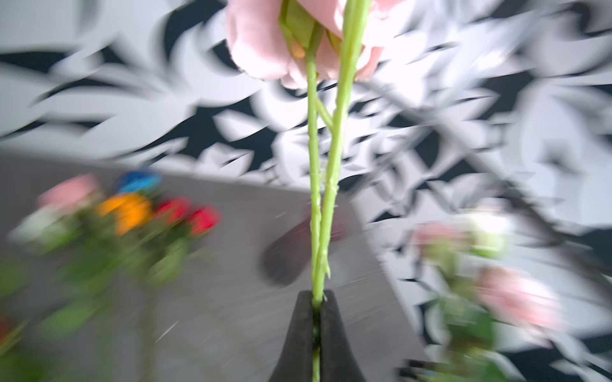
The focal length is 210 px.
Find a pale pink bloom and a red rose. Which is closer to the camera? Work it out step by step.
Pale pink bloom: pixel (69, 196), depth ≈ 32.5 cm
Red rose: pixel (173, 208), depth ≈ 45.3 cm
Compare the depths: 32.5 < 45.3
Answer: pale pink bloom
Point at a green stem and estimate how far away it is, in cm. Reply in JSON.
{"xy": [315, 237], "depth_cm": 9.3}
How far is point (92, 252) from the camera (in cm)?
34.0
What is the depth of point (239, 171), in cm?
66.3
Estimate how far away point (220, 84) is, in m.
0.461
